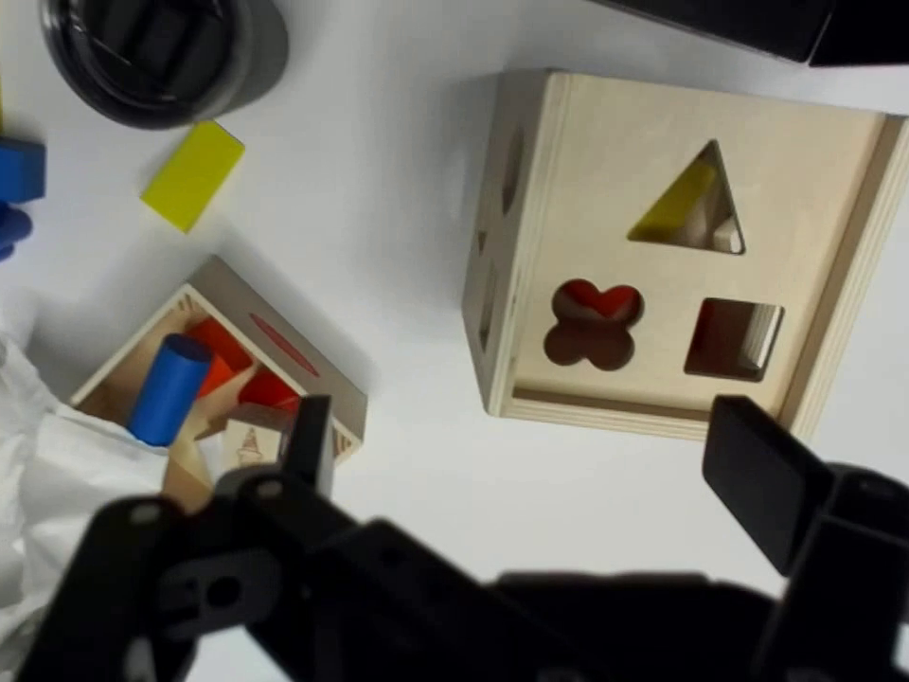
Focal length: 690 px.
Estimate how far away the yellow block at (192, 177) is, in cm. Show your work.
Physical size: about 5.9 cm
Edges: (163, 215), (226, 133)
Apparent size = sqrt((226 - 163)^2 + (215 - 133)^2) = 103 px
Distance from the camera = focal length * physical size / apparent size = 690 * 5.9 / 103 = 39.5 cm
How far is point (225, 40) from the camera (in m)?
0.251
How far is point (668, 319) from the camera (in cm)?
29.0
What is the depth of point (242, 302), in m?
0.400
